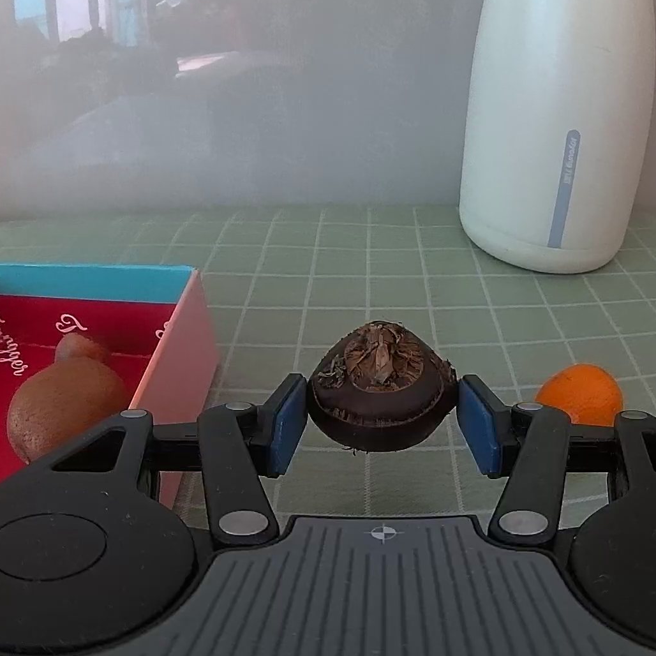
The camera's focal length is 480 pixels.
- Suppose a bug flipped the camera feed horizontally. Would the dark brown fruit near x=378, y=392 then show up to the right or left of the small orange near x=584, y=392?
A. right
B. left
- A
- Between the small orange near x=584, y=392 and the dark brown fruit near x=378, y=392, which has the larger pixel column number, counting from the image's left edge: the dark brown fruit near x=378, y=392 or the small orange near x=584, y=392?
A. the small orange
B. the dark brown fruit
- A
